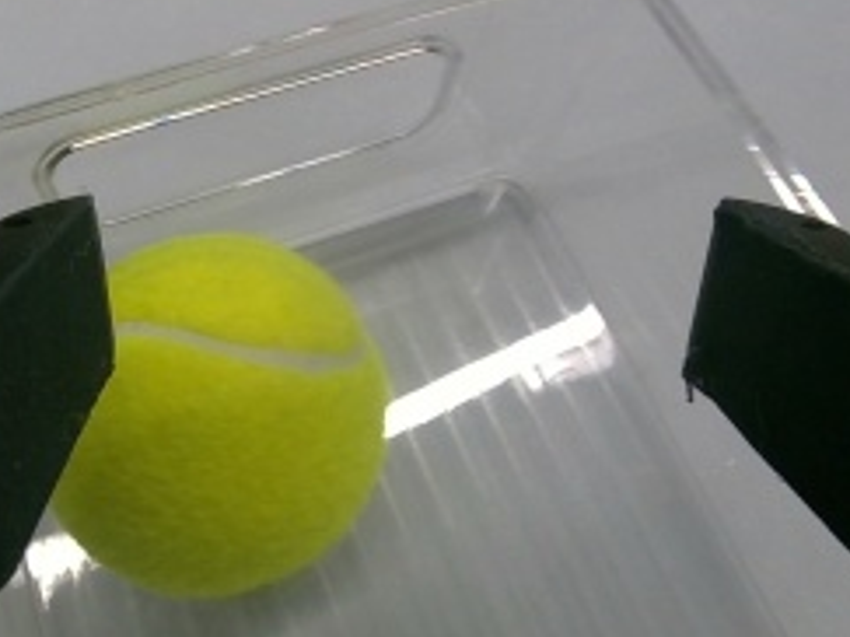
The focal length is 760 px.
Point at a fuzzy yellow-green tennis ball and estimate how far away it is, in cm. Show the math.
Location: (225, 414)
Edge pixels: (188, 596), (278, 247)
Span in pixels = √((278 − 188)² + (596 − 247)²) = 360 px
Real span ≈ 6.3 cm
Distance from the camera = focal length × real span ÷ span in pixels = 760 × 6.3 ÷ 360 = 13.3 cm
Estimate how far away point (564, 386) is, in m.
0.19
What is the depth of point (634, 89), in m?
0.23
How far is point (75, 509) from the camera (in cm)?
12.7
